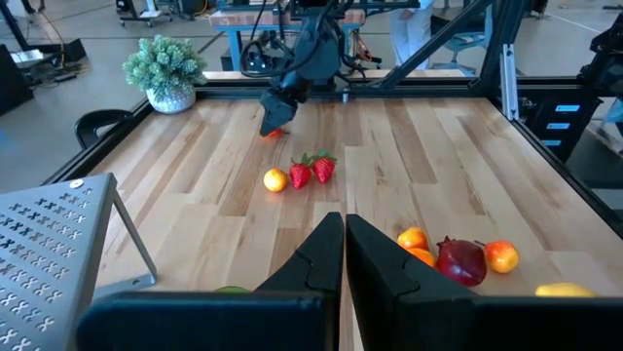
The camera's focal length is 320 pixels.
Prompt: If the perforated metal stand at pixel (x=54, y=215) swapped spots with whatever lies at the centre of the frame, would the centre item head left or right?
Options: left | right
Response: left

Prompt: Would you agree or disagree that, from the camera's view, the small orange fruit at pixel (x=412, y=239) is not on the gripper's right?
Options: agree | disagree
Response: disagree

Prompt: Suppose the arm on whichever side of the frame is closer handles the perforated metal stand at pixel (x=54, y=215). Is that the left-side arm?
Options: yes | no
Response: yes

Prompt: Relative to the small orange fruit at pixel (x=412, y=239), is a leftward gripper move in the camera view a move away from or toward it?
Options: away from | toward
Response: away from

